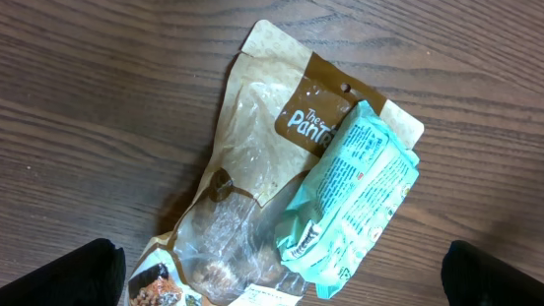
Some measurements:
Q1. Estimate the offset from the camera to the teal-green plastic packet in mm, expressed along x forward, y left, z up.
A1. [214, -49, -38]

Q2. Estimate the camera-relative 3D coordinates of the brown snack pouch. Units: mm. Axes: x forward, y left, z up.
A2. [214, -13, 33]

